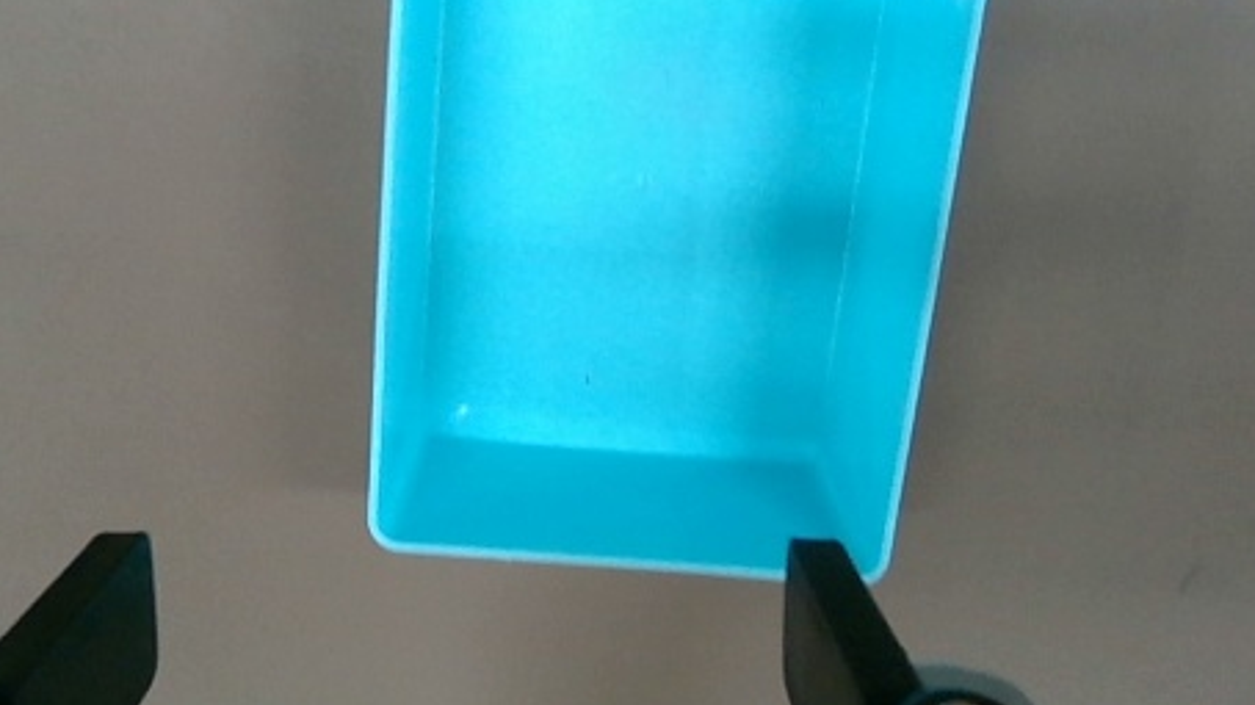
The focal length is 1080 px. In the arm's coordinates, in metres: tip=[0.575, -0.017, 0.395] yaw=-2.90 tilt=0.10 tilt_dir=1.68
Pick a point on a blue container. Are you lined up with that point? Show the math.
Blue container: pixel (678, 78)
Spot straight below the gripper: (527, 171)
Gap right in the image ≈ 0.078 m
Gap up in the image ≈ 0.046 m
Image right, in the arm's axes = (cos(yaw), sin(yaw)) = (cos(-2.90), sin(-2.90)) = (-0.971, -0.239)
Image up, in the arm's axes = (-sin(yaw), cos(yaw)) = (0.239, -0.971)
Move = gap right · image right + gap up · image up = 0.078 · (-0.971, -0.239) + 0.046 · (0.239, -0.971) = (-0.065, -0.063) m
Goal = tip + move = (0.575, -0.017) + (-0.065, -0.063) = (0.510, -0.080) m
Distance to move = √((-0.065)² + (-0.063)²) = 0.091 m
Lined up (within 0.02 m)? 0.091 ≥ 0.02, so no
